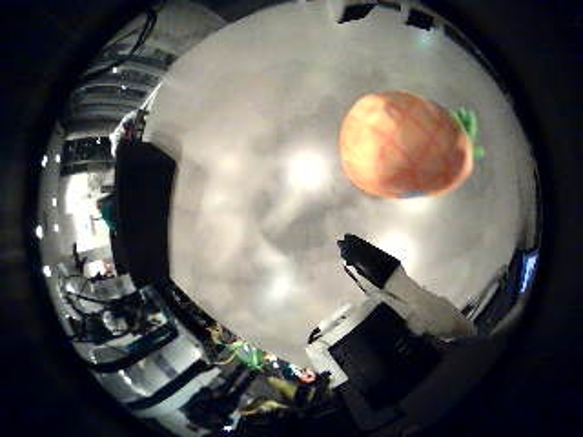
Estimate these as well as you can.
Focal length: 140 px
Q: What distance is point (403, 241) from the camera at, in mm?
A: 121 millimeters
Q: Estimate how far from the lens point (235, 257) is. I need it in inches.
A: 8.2 inches
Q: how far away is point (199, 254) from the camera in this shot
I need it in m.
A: 0.251 meters
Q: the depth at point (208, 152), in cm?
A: 20.6 centimeters
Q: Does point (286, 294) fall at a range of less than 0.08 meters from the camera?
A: No
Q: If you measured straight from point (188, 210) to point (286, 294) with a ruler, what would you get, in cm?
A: 25.2 centimeters
